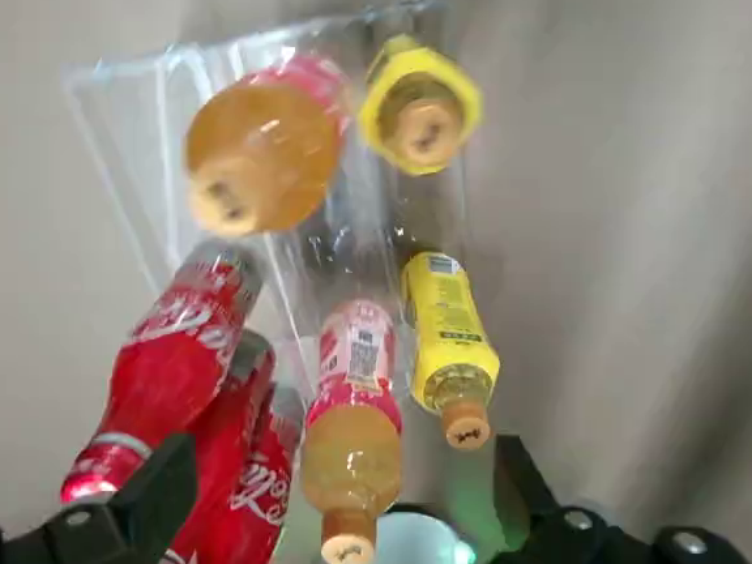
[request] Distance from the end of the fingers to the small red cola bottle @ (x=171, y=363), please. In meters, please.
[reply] 0.125 meters
